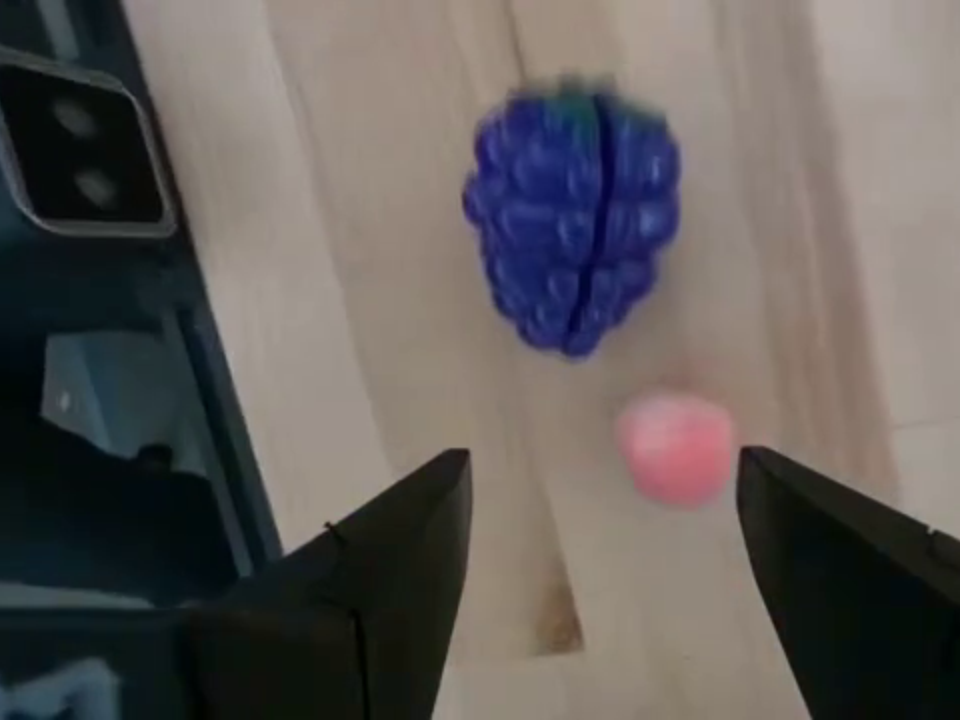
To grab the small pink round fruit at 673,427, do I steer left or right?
I'd say right.
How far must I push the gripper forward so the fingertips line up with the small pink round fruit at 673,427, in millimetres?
About 64 mm, forward only.
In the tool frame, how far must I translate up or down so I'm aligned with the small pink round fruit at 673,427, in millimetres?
The gripper should go 22 mm down.
